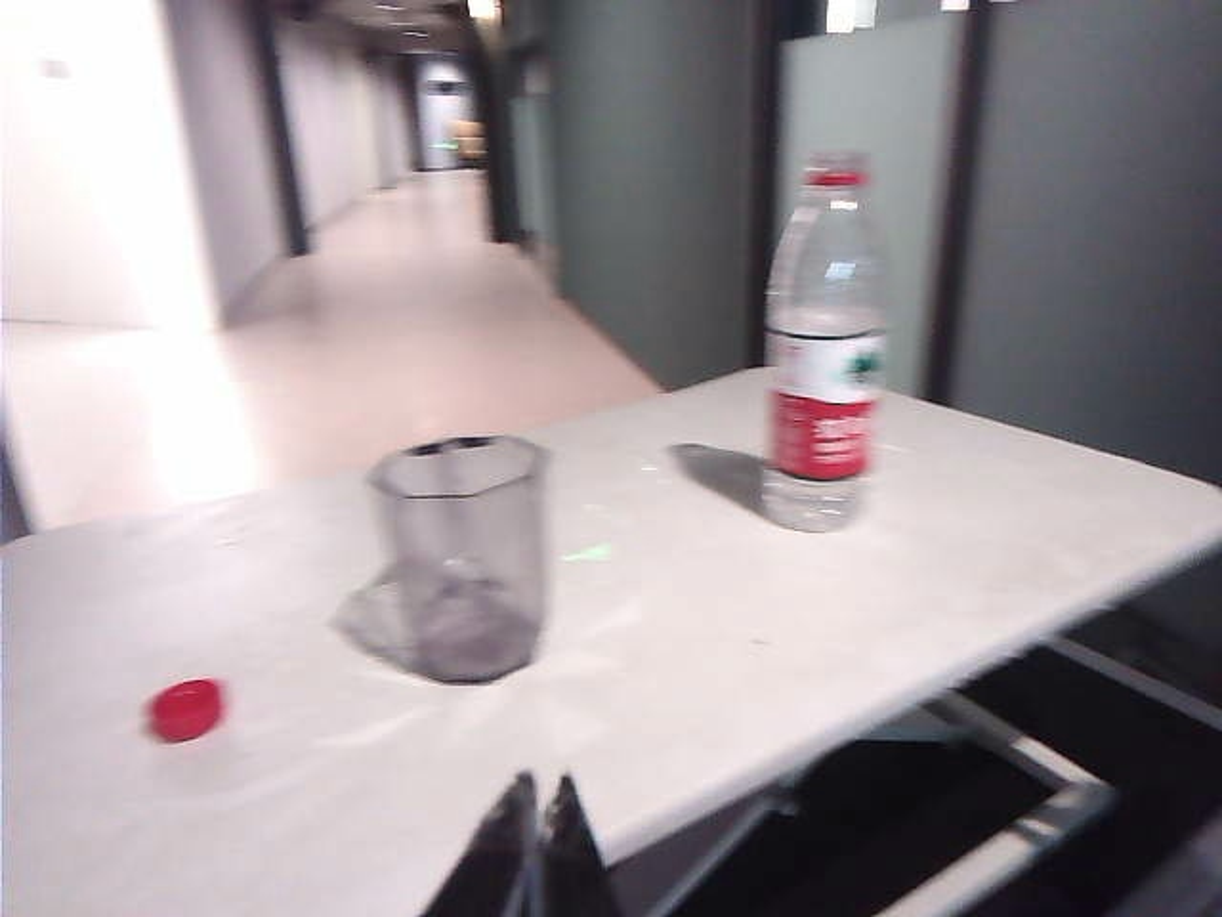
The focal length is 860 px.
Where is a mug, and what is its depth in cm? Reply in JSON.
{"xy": [461, 554], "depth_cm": 39.4}
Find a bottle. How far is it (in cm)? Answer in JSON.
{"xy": [821, 352], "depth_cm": 51.1}
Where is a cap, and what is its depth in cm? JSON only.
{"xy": [184, 709], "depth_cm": 39.8}
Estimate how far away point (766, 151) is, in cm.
231.8
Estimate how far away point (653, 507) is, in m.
0.610
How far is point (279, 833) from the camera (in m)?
0.340
